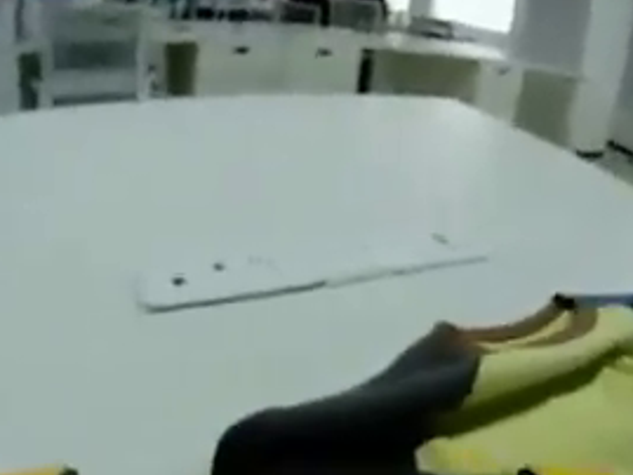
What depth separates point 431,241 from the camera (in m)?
0.435

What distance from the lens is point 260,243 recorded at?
40.2cm

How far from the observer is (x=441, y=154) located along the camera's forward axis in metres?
0.671

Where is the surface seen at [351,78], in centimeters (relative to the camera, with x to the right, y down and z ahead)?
(17.8, -78.6, 238.8)

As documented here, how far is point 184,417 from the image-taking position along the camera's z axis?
23.6 cm

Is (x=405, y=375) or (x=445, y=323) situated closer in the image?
(x=405, y=375)

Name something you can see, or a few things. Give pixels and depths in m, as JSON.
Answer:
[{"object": "brown collar", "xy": [523, 325], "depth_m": 0.326}, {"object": "flat white strip", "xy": [311, 271], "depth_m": 0.372}]

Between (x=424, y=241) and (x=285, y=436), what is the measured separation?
0.860 ft

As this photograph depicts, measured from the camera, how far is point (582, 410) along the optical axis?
25.6cm

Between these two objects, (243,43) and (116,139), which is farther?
(243,43)

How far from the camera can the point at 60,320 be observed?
0.288 m

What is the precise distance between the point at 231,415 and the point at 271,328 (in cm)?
7.7

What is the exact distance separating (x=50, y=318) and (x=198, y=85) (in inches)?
79.54

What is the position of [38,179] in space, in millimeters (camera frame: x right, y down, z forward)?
(-303, -67, 485)

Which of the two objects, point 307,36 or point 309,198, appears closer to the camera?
point 309,198

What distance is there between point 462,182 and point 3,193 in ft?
1.704

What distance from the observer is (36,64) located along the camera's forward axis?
5.801ft

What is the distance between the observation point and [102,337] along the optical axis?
0.923ft
